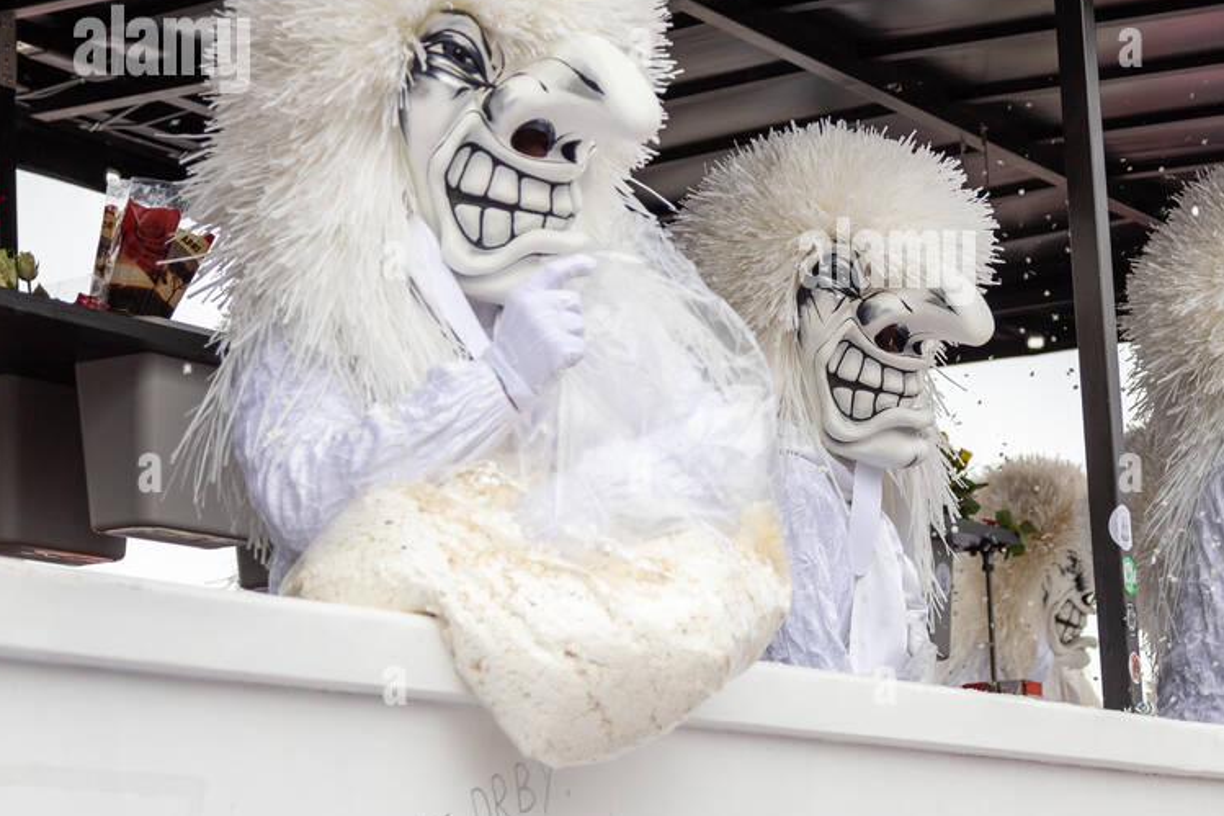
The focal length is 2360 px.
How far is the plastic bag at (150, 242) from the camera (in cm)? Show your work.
Edges: (150, 181), (150, 318)
True span ≈ 28.2 cm
Apparent span = 318 − 181 = 137 px
Depth = focal length × true span / apparent span = 2360 × 28.2 / 137 = 485.8 cm
